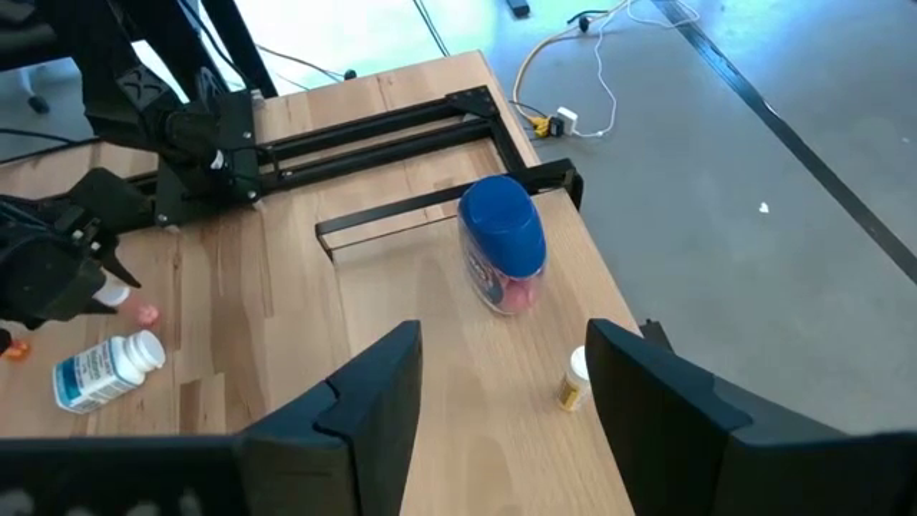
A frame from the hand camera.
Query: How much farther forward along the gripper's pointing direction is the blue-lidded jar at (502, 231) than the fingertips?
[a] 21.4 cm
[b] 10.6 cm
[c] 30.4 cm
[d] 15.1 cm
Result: d
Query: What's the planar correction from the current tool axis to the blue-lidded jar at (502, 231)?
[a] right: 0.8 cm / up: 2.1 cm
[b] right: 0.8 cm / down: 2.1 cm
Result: b
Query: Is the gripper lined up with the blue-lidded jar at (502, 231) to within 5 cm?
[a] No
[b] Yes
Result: b
